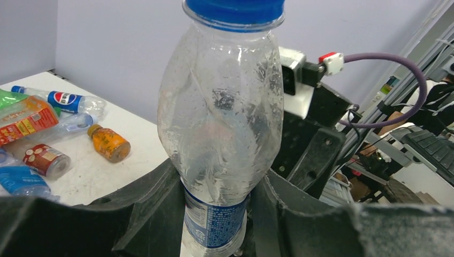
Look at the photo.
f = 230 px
Q: what length is the orange bottle near <112, 146>
Answer in cm. A rough figure will do.
A: 13 cm
Q: Does the orange bottle near <112, 146> fit in 10 cm of space side to side? Yes or no?
A: yes
Q: Figure out whether the cap near <237, 12> or the orange bottle near <112, 146> is nearer the camera.
A: the cap
Q: I want to know how far the orange bottle near <112, 146> is from the cap near <237, 12>. Answer in cm. A rough figure will do.
A: 60 cm
